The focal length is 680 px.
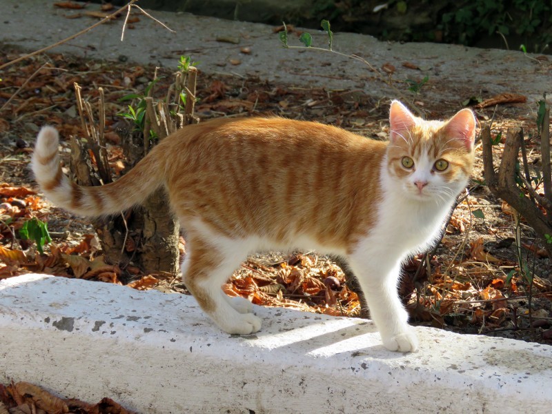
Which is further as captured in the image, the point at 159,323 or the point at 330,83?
the point at 330,83

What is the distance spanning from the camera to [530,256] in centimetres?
397

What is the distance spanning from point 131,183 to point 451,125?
1.44 m

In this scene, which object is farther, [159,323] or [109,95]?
[109,95]

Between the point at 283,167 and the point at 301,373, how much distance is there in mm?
896

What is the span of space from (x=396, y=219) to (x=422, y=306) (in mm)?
769

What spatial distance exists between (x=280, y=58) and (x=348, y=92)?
44.8 inches

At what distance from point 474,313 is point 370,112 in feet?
8.67

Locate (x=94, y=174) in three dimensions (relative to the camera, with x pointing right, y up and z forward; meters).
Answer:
(-0.98, 0.17, 3.69)

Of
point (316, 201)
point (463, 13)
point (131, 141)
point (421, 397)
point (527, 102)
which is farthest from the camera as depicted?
point (463, 13)

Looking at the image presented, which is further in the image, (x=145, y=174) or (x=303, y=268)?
(x=303, y=268)

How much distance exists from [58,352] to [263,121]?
1.37 metres

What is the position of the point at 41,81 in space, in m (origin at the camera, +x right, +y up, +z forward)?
(-2.21, 1.19, 6.43)

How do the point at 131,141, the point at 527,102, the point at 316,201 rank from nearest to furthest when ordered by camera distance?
the point at 316,201
the point at 131,141
the point at 527,102

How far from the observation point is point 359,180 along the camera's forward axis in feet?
10.1

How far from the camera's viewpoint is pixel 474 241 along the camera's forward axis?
4160 mm

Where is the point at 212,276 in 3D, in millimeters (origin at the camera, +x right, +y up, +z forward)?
(-276, -304, 2986)

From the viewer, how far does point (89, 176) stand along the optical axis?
3639 mm

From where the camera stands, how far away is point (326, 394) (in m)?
2.72

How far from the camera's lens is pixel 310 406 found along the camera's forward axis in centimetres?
275

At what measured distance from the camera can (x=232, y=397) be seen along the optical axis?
283cm

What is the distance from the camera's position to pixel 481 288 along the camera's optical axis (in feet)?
12.5

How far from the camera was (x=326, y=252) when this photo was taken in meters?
3.25
